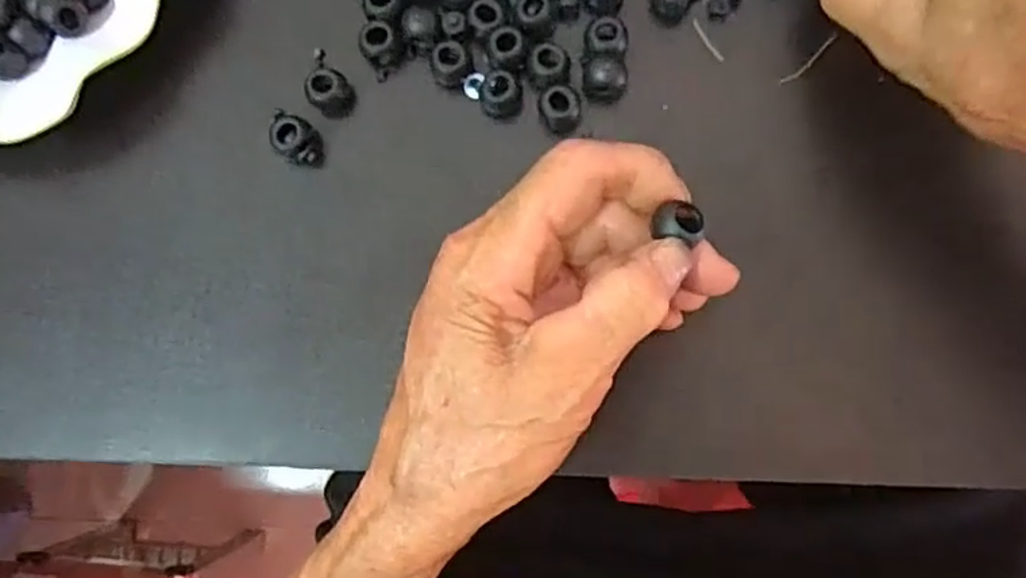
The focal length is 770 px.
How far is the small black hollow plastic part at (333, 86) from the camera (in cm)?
28.3
